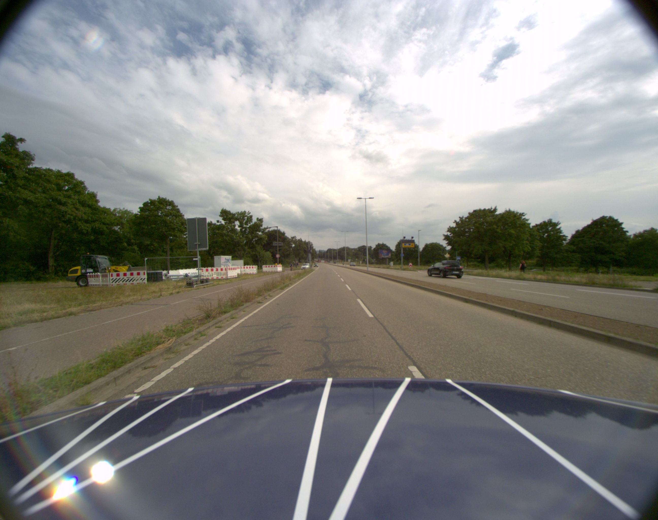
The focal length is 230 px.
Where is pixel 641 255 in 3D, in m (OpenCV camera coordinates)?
(71.54, -1.72, 53.10)

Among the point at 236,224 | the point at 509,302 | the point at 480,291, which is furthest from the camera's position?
the point at 236,224

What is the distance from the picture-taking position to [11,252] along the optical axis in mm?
29235

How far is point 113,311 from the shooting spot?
779 cm

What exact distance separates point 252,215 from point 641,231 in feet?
270

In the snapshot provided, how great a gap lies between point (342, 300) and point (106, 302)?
9742 millimetres

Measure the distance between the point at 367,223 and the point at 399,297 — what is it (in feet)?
75.3

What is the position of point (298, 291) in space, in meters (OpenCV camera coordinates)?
(-1.80, 1.65, 13.31)

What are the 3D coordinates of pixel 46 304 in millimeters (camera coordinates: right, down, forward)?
(-11260, 1666, 9176)

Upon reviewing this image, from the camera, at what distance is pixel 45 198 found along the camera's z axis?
20.3 m

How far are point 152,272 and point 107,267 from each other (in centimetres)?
521

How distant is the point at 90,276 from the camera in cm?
1788

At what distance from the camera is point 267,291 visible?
1121cm

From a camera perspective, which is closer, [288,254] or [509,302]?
[509,302]

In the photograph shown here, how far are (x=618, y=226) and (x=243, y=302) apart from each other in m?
77.2

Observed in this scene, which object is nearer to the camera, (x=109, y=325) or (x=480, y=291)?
(x=109, y=325)

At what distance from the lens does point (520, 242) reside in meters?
41.5

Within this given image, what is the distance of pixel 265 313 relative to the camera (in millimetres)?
7686

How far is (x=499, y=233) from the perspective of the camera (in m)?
40.1

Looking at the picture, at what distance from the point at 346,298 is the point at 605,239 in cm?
7868

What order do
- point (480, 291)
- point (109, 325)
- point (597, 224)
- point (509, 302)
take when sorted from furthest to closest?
point (597, 224), point (480, 291), point (509, 302), point (109, 325)

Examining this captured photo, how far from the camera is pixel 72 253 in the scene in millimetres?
32386

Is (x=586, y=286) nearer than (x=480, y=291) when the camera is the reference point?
No
